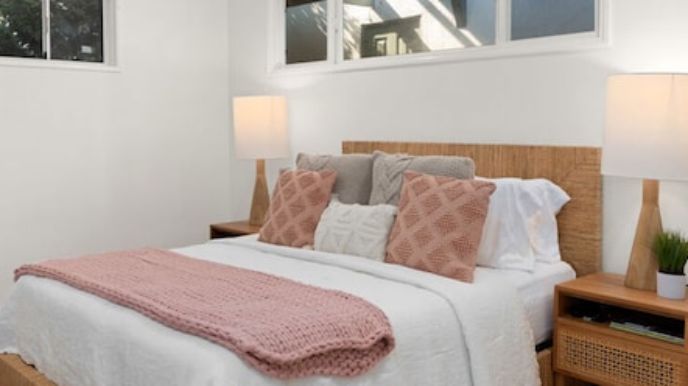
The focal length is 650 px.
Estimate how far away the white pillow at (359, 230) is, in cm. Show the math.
Edge pixels: (318, 222), (389, 235)
True size ≈ 33.3 cm
Apparent size = sqrt((389 - 318)^2 + (235 - 222)^2) = 72 px
Distance = focal length * true size / apparent size = 650 * 33.3 / 72 = 300.6 cm
